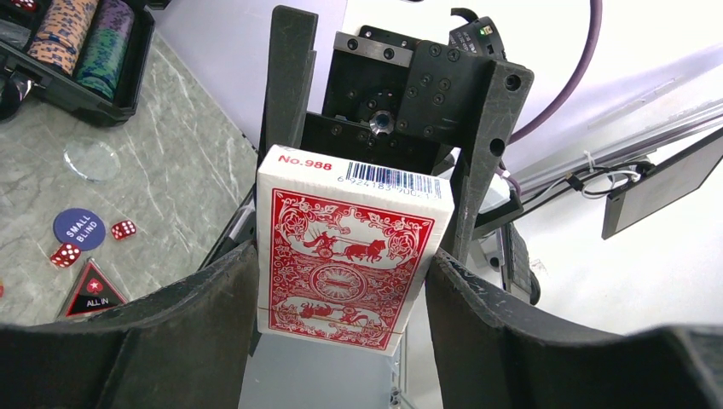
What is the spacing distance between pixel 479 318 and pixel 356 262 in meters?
0.062

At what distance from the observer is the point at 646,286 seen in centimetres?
101.7

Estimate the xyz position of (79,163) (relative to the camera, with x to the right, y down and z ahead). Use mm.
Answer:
(-316, -49, 410)

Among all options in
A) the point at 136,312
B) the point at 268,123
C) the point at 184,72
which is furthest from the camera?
the point at 184,72

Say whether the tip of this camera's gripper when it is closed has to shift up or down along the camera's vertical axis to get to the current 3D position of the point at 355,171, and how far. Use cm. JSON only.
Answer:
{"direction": "up", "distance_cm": 2.9}

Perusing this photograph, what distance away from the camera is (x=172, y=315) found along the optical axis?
76mm

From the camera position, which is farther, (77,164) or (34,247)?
(77,164)

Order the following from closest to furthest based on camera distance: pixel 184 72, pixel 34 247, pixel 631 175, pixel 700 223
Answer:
pixel 34 247 → pixel 631 175 → pixel 184 72 → pixel 700 223

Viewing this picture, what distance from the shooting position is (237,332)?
0.111 metres

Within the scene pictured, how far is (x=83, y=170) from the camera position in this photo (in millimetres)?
410

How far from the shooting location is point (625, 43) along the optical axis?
632mm

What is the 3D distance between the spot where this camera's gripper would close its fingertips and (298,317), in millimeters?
37

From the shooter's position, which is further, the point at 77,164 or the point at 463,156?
the point at 77,164

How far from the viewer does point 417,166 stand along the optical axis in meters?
0.223

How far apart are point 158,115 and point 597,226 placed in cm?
101.9

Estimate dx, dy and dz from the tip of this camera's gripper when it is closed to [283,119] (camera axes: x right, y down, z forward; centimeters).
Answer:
(-3.0, -5.8, 2.1)

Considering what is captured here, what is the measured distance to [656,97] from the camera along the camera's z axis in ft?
2.228

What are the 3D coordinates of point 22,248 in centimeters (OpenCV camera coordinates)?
(-31.3, 3.9, 33.8)

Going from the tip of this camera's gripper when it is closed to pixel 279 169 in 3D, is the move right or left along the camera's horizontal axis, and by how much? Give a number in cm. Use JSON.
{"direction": "left", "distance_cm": 2.0}

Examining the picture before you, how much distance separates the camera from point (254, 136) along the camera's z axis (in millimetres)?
766

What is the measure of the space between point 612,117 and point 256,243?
2.620 feet

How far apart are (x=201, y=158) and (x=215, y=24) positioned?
0.832ft

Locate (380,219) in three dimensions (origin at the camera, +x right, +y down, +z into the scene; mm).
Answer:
(7, 4, 122)

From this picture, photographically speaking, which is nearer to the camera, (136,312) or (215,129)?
(136,312)

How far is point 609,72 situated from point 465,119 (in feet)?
2.111

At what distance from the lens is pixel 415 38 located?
194mm

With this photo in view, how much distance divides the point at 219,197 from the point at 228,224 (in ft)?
0.153
